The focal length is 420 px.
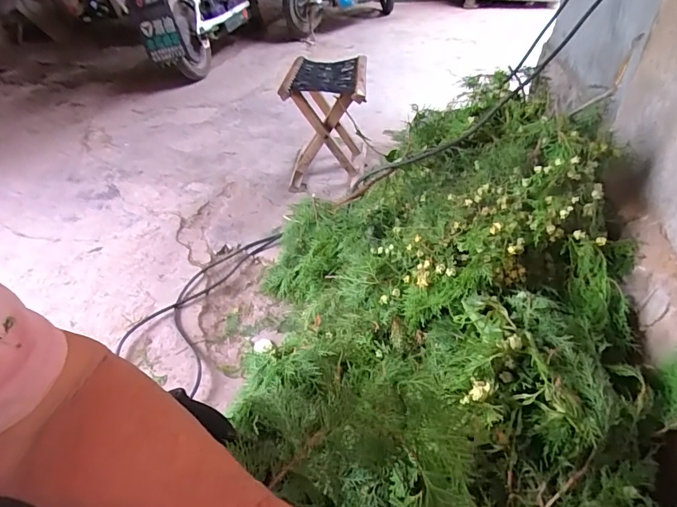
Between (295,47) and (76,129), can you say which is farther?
(295,47)

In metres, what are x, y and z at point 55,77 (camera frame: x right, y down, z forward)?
(-1.379, -0.859, 2.034)

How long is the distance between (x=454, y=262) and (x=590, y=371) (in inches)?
10.08

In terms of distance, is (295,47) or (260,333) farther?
(295,47)

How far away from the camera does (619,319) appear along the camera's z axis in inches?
27.26

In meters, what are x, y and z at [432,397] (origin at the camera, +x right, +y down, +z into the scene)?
(0.134, 0.205, 0.596)

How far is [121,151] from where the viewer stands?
1.504 m

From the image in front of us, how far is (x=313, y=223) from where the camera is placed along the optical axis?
114.9cm

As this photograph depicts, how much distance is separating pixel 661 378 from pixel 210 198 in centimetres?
120.9

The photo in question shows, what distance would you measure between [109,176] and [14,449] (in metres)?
1.333

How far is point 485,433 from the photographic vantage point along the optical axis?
20.68 inches

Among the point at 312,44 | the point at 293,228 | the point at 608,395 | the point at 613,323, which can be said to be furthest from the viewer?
the point at 312,44

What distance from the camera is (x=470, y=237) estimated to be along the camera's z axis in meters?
0.712

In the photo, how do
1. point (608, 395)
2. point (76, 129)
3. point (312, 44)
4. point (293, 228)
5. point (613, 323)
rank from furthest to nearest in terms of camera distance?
point (312, 44) > point (76, 129) > point (293, 228) > point (613, 323) > point (608, 395)

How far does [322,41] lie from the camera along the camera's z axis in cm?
231.3

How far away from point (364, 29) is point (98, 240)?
205.7 cm

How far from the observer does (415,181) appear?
855 millimetres

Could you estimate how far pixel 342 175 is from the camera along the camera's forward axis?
52.19 inches

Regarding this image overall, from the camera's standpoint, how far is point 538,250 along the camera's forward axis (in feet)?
2.445

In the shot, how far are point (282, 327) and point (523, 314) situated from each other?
1.709 feet

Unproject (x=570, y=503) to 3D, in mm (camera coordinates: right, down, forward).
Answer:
(263, 284, 473)

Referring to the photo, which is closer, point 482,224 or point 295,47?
point 482,224
